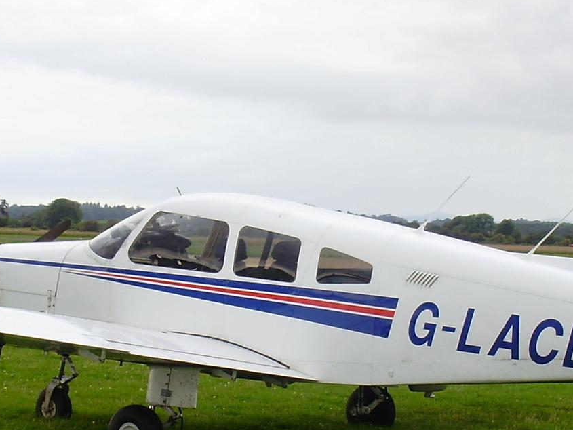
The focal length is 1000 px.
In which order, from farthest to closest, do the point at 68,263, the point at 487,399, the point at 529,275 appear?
1. the point at 487,399
2. the point at 68,263
3. the point at 529,275

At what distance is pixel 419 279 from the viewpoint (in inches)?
363

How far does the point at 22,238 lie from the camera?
193ft

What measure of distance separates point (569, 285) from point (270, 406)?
468cm

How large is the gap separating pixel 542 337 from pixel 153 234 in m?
4.14

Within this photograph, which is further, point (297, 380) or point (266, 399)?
point (266, 399)

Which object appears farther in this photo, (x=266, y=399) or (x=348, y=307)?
(x=266, y=399)

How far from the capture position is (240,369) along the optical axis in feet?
29.8

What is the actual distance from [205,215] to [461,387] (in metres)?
5.99

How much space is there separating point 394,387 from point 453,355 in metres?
4.03

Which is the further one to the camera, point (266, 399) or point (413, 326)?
point (266, 399)

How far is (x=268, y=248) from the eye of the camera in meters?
9.88

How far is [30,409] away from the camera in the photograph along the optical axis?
11.4 meters

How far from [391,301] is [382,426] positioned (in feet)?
7.90

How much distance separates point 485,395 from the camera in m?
13.7

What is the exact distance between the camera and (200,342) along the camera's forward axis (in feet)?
31.8

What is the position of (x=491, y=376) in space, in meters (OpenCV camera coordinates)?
(1.82, 1.44, 8.83)

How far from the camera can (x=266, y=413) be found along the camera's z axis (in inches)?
463

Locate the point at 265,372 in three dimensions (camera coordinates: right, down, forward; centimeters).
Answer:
(-19, 146, 919)

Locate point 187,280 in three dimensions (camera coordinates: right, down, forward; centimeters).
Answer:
(-100, 67, 1014)

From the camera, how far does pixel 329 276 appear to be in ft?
31.3

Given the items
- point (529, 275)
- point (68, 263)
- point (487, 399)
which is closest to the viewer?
point (529, 275)

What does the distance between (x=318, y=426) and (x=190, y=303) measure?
2.19 metres
